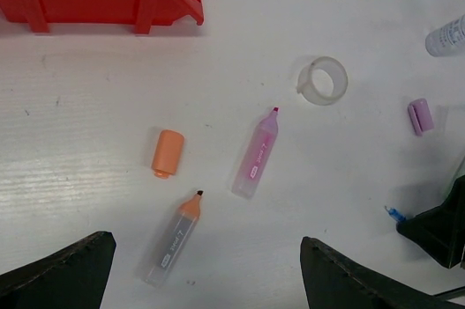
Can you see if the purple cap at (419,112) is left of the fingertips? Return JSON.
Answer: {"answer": false}
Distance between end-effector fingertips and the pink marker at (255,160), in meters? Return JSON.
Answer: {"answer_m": 0.221}
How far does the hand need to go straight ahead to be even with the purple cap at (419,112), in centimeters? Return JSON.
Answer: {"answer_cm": 27.2}
